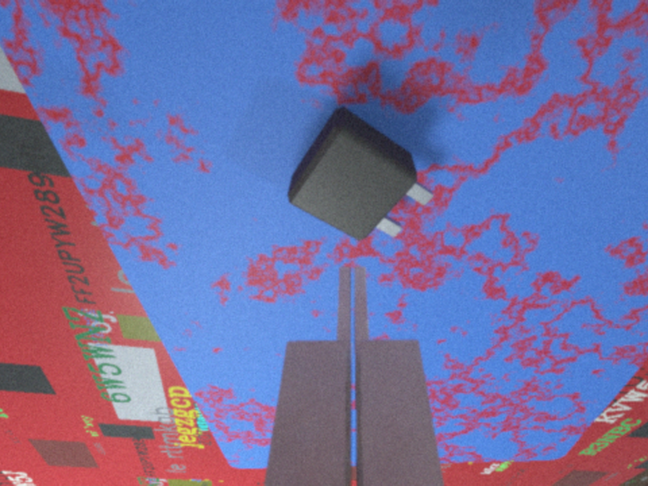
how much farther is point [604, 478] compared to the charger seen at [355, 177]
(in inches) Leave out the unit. 10.0
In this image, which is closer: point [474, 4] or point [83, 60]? point [474, 4]
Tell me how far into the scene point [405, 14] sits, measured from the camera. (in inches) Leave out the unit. 5.1
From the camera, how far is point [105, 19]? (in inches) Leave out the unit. 5.5
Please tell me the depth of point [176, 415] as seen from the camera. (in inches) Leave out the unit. 12.7
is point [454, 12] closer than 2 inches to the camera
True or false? False.
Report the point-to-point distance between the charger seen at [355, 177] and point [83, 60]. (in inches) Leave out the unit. 4.4
